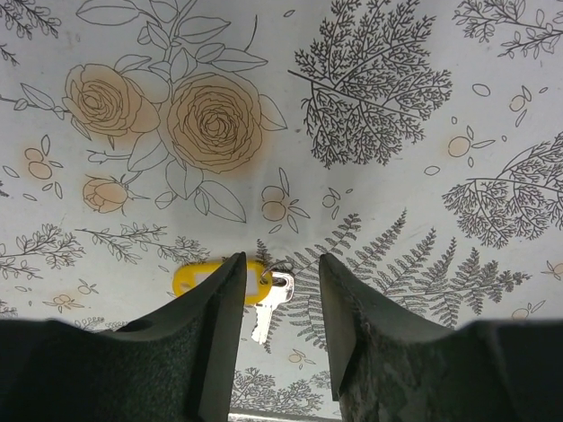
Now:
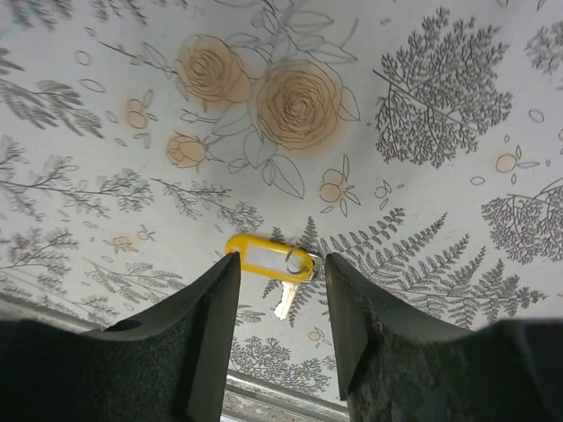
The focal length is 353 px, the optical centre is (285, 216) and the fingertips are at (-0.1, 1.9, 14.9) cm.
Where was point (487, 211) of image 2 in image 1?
[449, 200]
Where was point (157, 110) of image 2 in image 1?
[60, 156]
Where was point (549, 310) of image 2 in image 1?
[534, 289]
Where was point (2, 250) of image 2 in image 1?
out of view
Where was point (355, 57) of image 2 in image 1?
[264, 59]
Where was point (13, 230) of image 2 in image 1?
out of view
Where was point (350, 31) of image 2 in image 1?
[252, 32]
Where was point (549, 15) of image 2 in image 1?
out of view
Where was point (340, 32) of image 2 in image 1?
[241, 34]
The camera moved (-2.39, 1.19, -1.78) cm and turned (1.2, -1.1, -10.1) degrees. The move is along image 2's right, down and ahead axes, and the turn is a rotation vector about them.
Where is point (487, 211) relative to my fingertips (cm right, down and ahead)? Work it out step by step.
Match in image 1: (449, 200)
Lens distortion: small
Without the rotation = (449, 200) rotated by (-1.2, 1.1, 10.1) degrees = (457, 237)
Disparity in x = 457 - 487 = -30 px
Pixels from centre = 457 - 285 = 172 px
Depth = (focal length * move right - pixels from centre * move ahead) / disparity = (353 * (-2.39) - 172 * (-1.78)) / (-30) = (-843.67 - (-306.16)) / (-30) = -537.51 / (-30) = 17.9 cm
Right of the camera ≈ 10.4 cm
Down from the camera ≈ -0.3 cm
Offset = (right, down, depth) - fingertips = (10.4, -0.3, 17.9) - (-0.1, 1.9, 14.9) = (10.5, -2.2, 3.0) cm
Between the fingers? no
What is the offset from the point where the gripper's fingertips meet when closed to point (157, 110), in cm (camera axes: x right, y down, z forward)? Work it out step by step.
Match in image 1: (60, 156)
Lens distortion: small
Without the rotation = (60, 156) rotated by (-1.2, 1.1, 10.1) degrees = (83, 127)
Disparity in x = 83 - 157 = -74 px
Pixels from centre = 83 - 285 = -202 px
Depth = (focal length * move right - pixels from centre * move ahead) / disparity = (353 * (-2.39) - (-202) * (-1.78)) / (-74) = (-843.67 - 359.56) / (-74) = -1203.23 / (-74) = 16.3 cm
Right of the camera = (x - centre x) * depth / focal length = (157 - 285) * 16.3 / 353 = -5.9 cm
Down from the camera = (y - centre y) * depth / focal length = (110 - 216) * 16.3 / 353 = -4.9 cm
Offset = (right, down, depth) - fingertips = (-5.9, -4.9, 16.3) - (-0.1, 1.9, 14.9) = (-5.8, -6.8, 1.4) cm
Between the fingers? no
